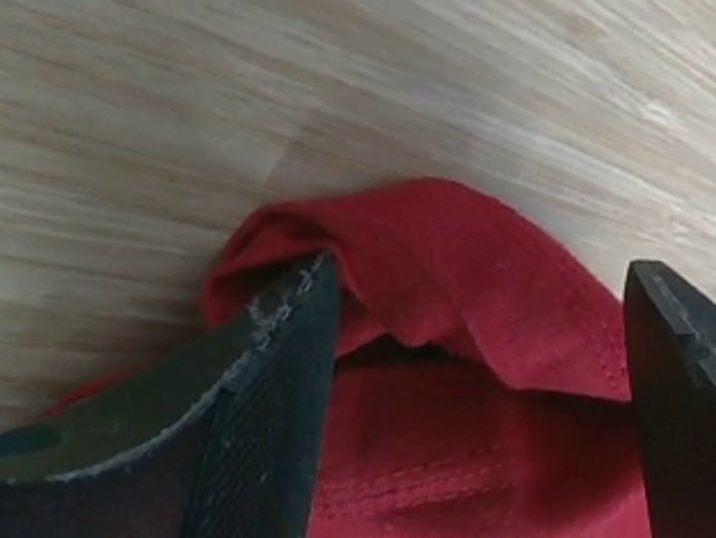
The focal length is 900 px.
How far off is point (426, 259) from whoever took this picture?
0.147 meters.
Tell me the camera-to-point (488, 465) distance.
0.160 meters.
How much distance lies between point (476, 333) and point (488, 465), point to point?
0.024 meters.
